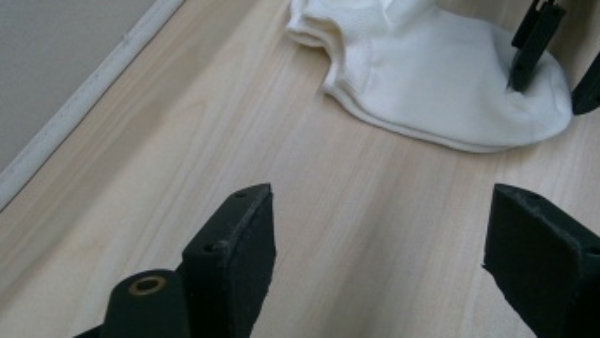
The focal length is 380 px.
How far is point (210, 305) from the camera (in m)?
0.070
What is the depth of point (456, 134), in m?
0.191
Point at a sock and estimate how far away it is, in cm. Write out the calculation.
Location: (432, 63)
Opposite edges: (290, 20), (570, 97)
Size in the image = sqrt((570 - 290)^2 + (97 - 20)^2) = 290 px
True size: about 15.1 cm
Distance = focal length * true size / size in the image = 380 * 15.1 / 290 = 19.8 cm
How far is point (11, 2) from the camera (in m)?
0.140
